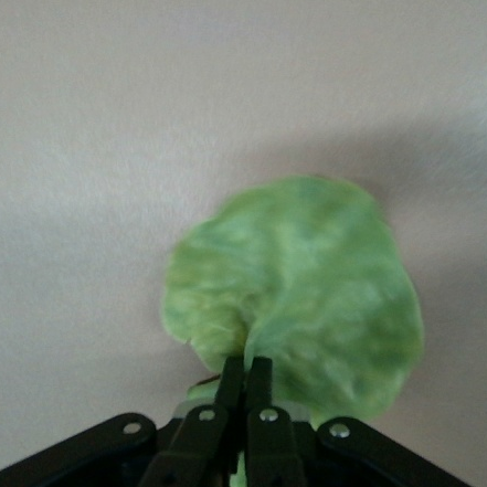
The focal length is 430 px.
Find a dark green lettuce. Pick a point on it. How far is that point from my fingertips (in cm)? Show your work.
Where the fingertips would meet: at (248, 396), depth ~ 16.4 cm
Dark green lettuce: at (305, 297), depth ~ 15.3 cm
Ahead = object depth - fingertip depth = 15.3 - 16.4 = -1.1 cm
Right of the fingertips ~ 2.1 cm
Down from the fingertips ~ -4.0 cm
Straight-line distance = sqrt(ahead**2 + right**2 + down**2) = sqrt((-1.1)**2 + 2.1**2 + (-4.0)**2) = 4.6 cm
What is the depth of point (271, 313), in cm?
15.4
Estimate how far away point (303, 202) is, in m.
0.152
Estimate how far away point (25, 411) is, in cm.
18.2
